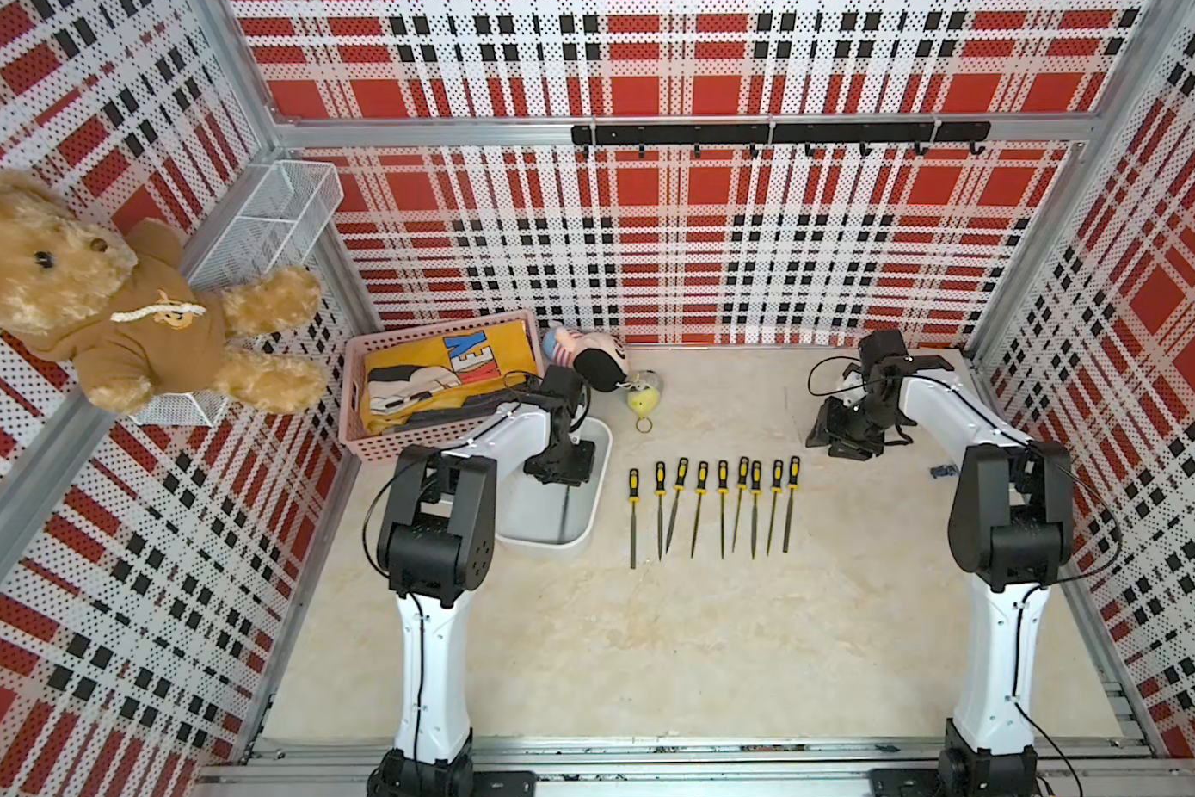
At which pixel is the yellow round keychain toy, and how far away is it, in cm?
(643, 403), 110.7 cm
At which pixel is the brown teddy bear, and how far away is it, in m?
(3, 250), 0.489 m
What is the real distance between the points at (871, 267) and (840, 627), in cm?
63.8
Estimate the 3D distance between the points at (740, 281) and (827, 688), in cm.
70.6
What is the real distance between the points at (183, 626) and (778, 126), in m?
1.00
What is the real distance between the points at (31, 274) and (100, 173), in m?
0.22
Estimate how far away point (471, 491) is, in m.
0.58
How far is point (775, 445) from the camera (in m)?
1.10
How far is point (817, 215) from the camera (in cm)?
106.6
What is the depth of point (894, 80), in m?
0.89
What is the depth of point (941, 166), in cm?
99.0
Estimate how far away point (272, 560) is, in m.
0.93
